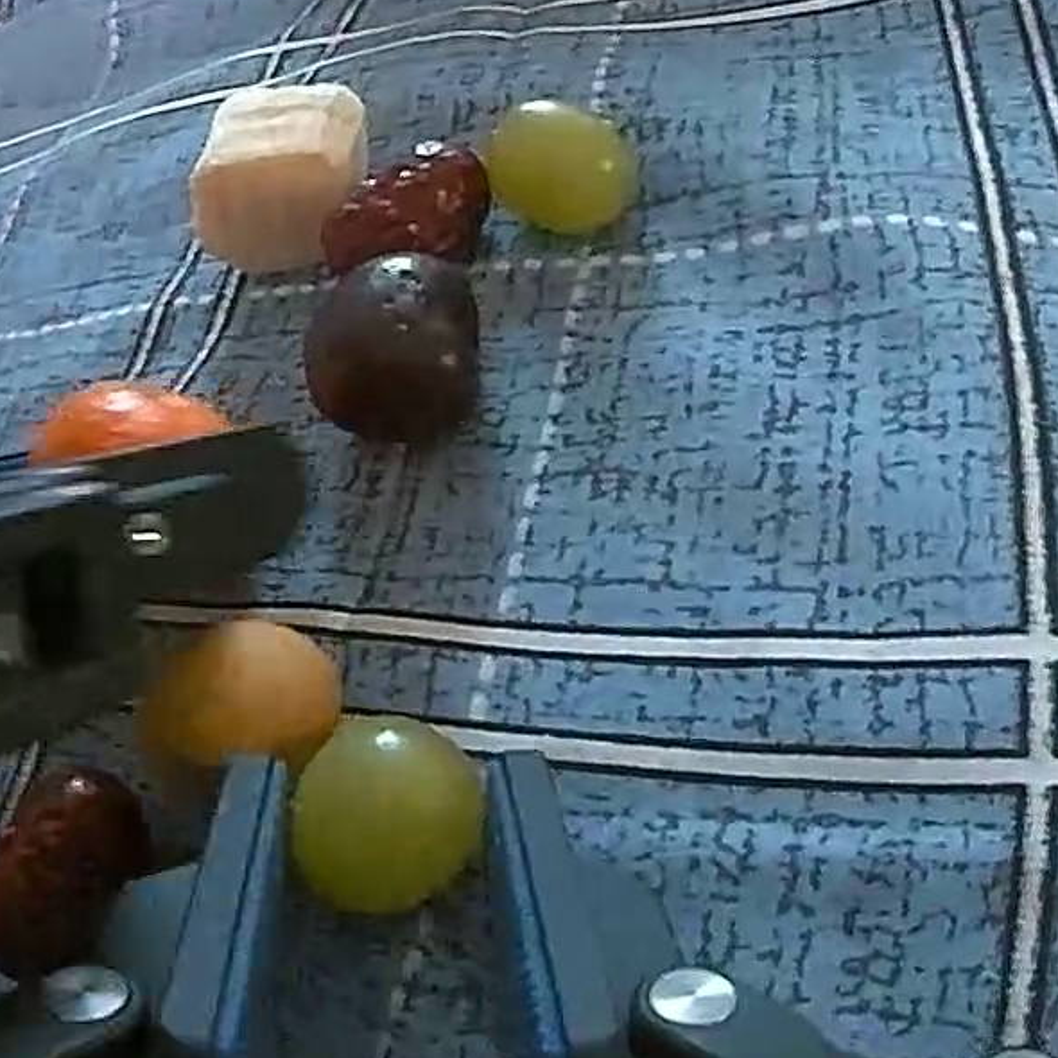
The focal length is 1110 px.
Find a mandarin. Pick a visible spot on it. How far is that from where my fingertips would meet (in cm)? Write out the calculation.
Where the fingertips would meet: pixel (387, 819), depth ~ 12.9 cm
Mandarin: pixel (124, 416), depth ~ 14.7 cm
Ahead = object depth - fingertip depth = 14.7 - 12.9 = 1.8 cm
Right of the fingertips ~ -3.6 cm
Down from the fingertips ~ -5.0 cm
Distance = sqrt(ahead**2 + right**2 + down**2) = sqrt(1.8**2 + (-3.6)**2 + (-5.0)**2) = 6.4 cm
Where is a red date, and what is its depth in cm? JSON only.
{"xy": [60, 863], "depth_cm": 13.2}
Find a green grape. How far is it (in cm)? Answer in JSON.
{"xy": [386, 820], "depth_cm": 11.5}
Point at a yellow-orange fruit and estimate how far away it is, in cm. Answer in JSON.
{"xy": [241, 687], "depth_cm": 12.9}
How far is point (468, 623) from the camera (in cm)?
14.4
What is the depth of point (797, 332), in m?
0.149
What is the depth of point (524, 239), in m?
0.183
